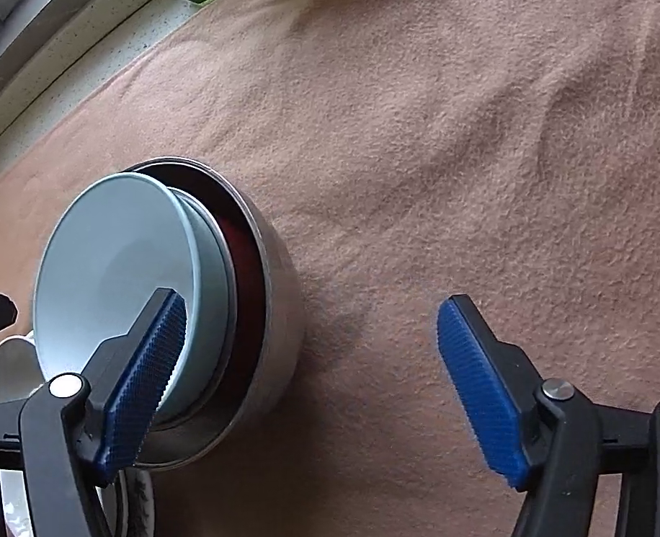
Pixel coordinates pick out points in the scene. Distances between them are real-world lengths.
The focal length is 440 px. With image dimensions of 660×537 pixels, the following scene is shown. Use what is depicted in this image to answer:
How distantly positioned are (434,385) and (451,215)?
81 mm

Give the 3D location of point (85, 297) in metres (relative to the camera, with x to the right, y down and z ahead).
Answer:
(-0.115, 0.018, 0.189)

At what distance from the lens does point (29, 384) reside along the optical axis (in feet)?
0.920

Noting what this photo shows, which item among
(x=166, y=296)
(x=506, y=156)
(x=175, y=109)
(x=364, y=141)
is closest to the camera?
(x=166, y=296)

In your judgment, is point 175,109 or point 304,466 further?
point 175,109

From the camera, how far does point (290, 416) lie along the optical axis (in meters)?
0.225

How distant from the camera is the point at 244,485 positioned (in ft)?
0.751

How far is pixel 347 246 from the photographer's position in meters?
0.227

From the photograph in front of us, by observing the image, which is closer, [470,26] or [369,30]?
[470,26]

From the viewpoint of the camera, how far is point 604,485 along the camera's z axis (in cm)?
15.9

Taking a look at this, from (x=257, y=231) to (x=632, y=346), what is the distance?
17.0 cm

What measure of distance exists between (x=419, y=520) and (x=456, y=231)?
144 mm

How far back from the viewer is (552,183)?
18.7cm

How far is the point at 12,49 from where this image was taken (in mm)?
418

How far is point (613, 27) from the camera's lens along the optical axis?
175mm

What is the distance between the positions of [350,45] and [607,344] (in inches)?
8.61

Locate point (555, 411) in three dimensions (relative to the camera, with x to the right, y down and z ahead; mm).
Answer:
(42, 29, 74)
